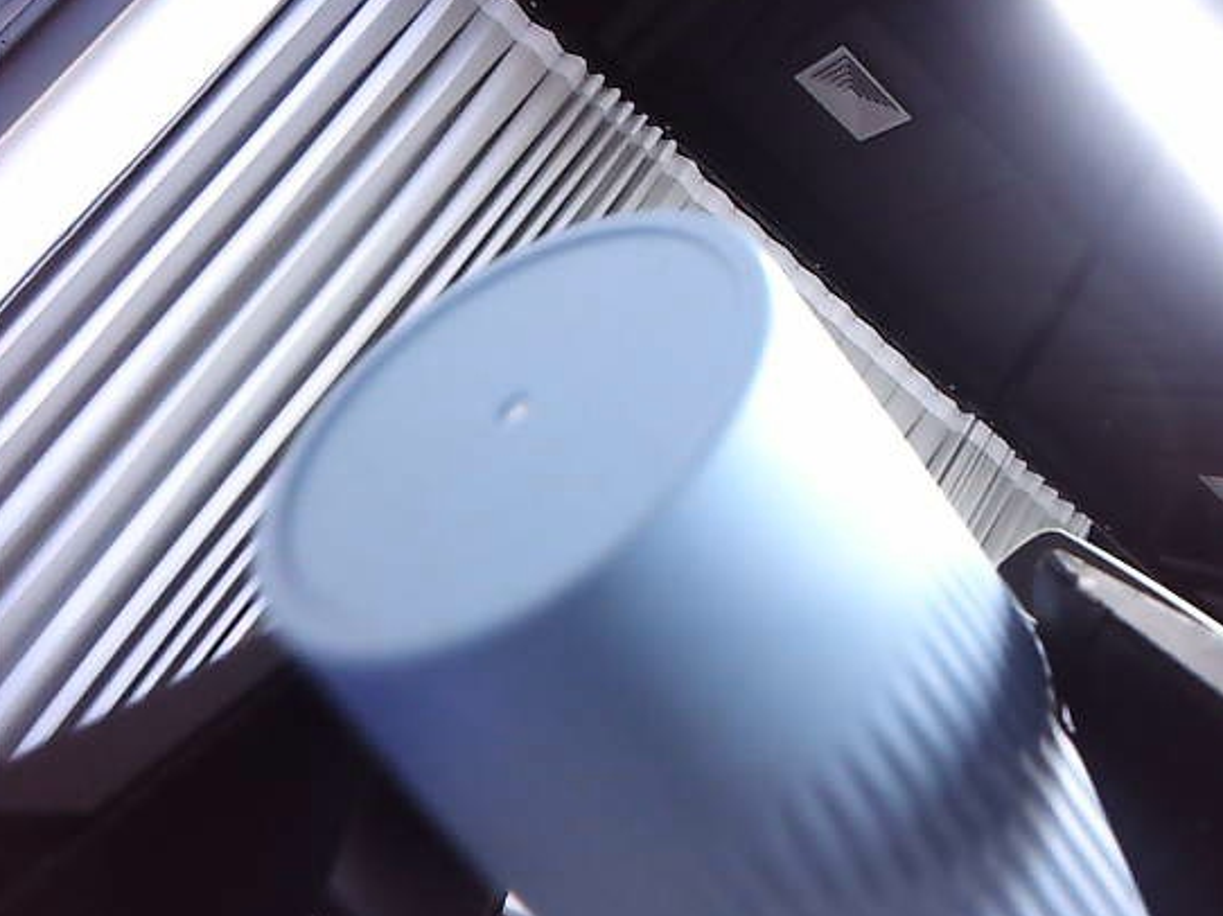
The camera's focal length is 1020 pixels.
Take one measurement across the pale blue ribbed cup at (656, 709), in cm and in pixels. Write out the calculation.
Actual size ≈ 6.0 cm
Opposite edges: (461, 849), (946, 503)
Apparent size = sqrt((946 - 461)^2 + (849 - 503)^2) = 596 px
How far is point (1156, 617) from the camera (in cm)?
10.8
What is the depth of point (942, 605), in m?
0.103
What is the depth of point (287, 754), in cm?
9.3
